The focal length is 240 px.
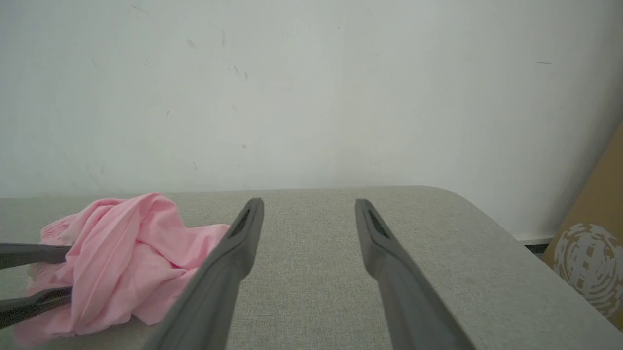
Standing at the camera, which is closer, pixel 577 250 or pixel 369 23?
pixel 369 23

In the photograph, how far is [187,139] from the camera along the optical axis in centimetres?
56.0

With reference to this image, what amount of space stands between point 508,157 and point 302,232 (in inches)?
24.11

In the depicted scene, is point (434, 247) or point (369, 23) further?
point (369, 23)

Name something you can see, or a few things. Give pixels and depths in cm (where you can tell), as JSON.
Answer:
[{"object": "cardboard box", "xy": [591, 263]}, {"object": "garment", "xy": [126, 252], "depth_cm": 20.1}]

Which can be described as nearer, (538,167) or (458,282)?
(458,282)

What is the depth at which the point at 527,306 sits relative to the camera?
9.49 inches

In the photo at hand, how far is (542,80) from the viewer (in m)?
0.526

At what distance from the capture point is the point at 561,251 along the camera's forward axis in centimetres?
66.9

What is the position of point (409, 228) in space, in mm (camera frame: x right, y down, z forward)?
(147, 54, 361)

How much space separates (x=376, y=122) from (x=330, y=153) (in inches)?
5.07

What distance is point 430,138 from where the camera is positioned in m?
0.584

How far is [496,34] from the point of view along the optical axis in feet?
1.579

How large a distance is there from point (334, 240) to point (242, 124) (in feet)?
1.203

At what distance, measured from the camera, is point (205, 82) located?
50.5 centimetres

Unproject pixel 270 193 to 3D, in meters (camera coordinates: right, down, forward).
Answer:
(-0.079, 0.001, 0.458)

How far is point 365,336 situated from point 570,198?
2.873 ft

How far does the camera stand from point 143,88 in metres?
0.503
